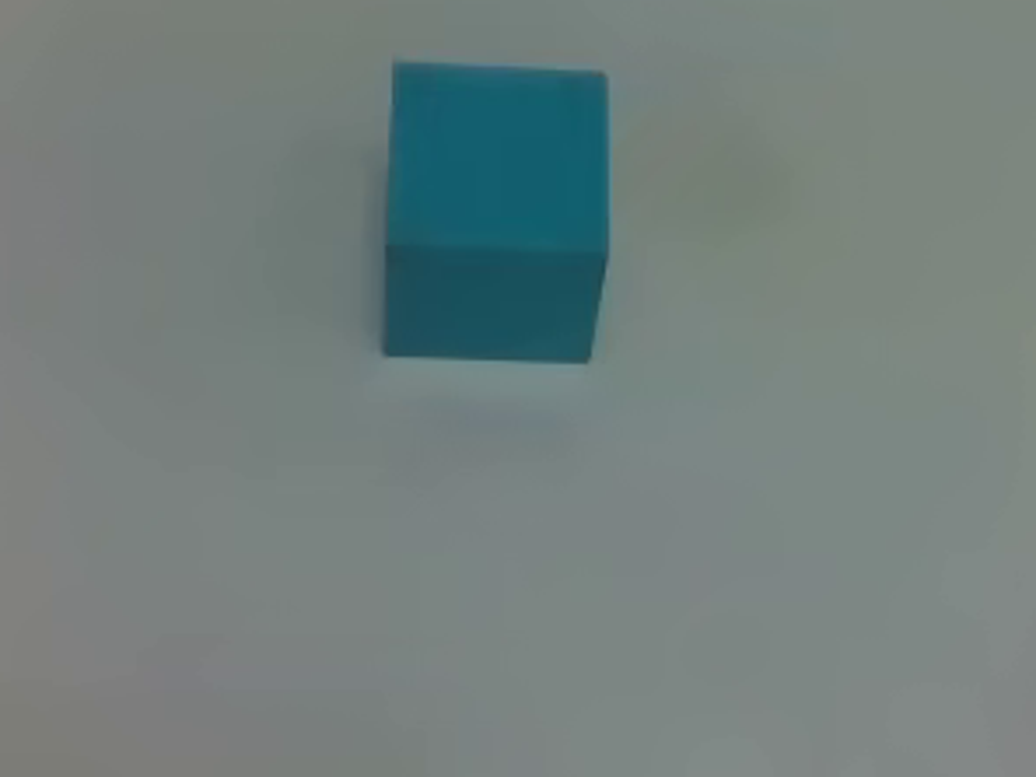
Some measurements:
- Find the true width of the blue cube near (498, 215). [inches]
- 1.5in
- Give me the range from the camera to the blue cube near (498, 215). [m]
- 0.363m
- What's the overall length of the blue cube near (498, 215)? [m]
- 0.054m
